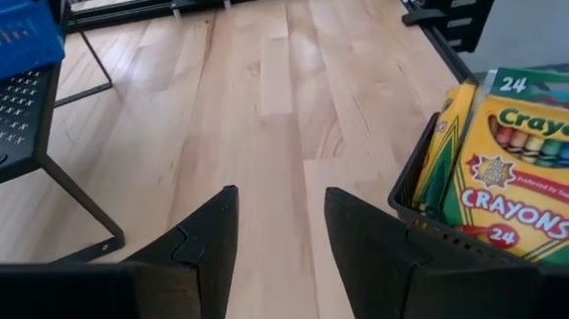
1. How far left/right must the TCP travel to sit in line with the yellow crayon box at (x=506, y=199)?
right by 0.144 metres
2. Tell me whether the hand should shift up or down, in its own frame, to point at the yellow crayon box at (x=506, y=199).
down
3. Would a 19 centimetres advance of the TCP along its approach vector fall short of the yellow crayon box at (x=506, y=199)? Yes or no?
no
